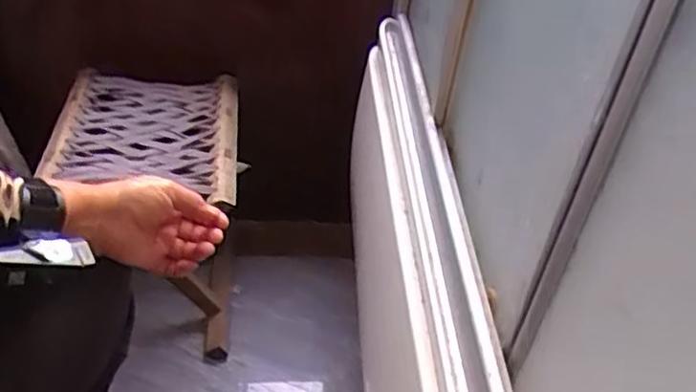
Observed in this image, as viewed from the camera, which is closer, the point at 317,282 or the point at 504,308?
the point at 504,308

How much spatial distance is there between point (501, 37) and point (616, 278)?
65.0cm

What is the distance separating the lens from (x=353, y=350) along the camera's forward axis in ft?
3.597

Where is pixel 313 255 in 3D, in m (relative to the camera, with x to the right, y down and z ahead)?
(-0.063, 0.107, 1.246)

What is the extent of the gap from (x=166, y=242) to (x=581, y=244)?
15.21 inches

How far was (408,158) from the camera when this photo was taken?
758mm

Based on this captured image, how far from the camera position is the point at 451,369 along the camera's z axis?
0.546 meters

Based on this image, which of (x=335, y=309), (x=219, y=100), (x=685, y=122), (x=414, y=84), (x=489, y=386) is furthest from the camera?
(x=335, y=309)

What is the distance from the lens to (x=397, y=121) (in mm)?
810

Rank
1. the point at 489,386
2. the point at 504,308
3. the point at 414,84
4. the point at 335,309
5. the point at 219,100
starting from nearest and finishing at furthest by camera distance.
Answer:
the point at 489,386
the point at 504,308
the point at 414,84
the point at 219,100
the point at 335,309

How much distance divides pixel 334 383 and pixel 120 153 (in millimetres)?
460

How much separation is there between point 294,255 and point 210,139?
1.158 feet

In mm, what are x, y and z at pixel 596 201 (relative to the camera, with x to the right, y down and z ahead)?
(142, 3, 395)

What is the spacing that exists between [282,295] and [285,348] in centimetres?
10.8

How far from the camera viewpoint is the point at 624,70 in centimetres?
35.5

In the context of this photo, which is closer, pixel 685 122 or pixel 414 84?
pixel 685 122

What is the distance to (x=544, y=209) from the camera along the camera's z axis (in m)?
0.477

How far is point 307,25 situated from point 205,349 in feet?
2.583

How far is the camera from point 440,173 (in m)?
0.674

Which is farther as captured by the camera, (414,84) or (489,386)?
(414,84)

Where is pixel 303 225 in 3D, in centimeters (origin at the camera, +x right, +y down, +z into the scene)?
(-8.3, 5.4, 129.5)

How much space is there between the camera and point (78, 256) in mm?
518

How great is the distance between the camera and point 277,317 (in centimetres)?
113.9
